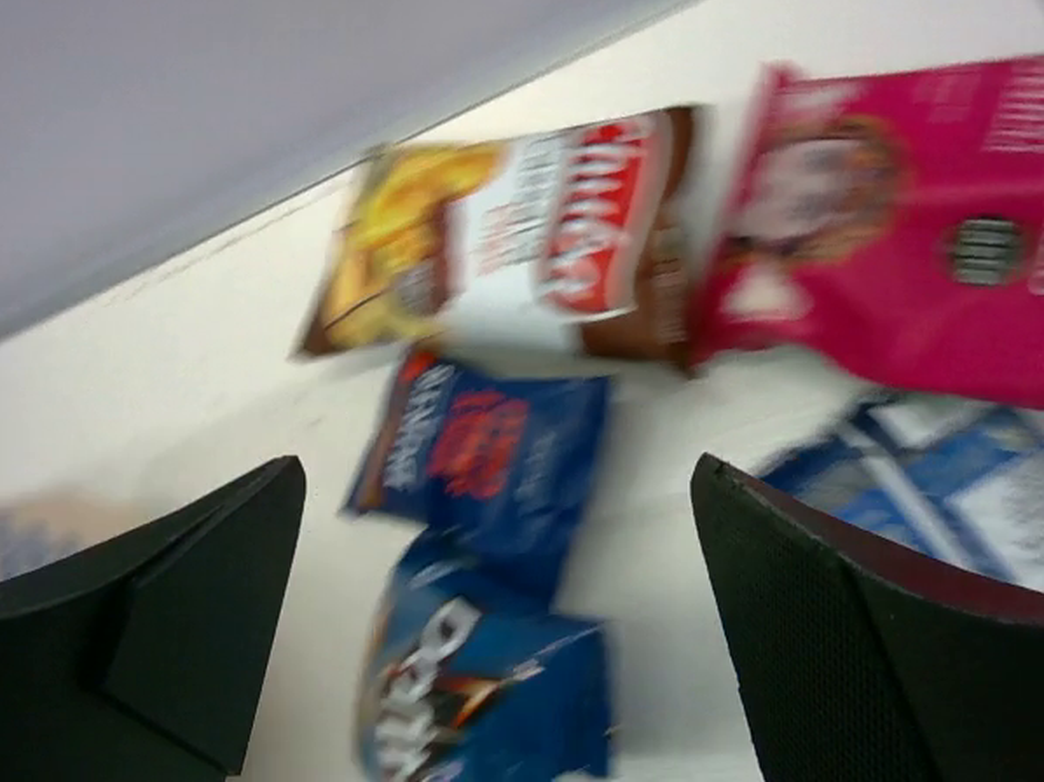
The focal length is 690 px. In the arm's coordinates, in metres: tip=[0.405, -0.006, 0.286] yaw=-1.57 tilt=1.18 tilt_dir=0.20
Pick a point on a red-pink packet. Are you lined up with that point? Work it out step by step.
Red-pink packet: at (882, 248)
Spot straight below the gripper: (702, 518)
Gap right in the image ≈ 0.102 m
Gap up in the image ≈ 0.118 m
Image right, in the arm's axes = (cos(yaw), sin(yaw)) = (cos(-1.57), sin(-1.57)) = (0.001, -1.000)
Image up, in the arm's axes = (-sin(yaw), cos(yaw)) = (1.000, 0.001)
Move = gap right · image right + gap up · image up = 0.102 · (0.001, -1.000) + 0.118 · (1.000, 0.001) = (0.118, -0.102) m
Target = tip + move = (0.405, -0.006) + (0.118, -0.102) = (0.523, -0.108) m
Distance to move = √(0.118² + (-0.102)²) = 0.156 m
Lined up (within 0.02 m)? 0.156 ≥ 0.02, so no
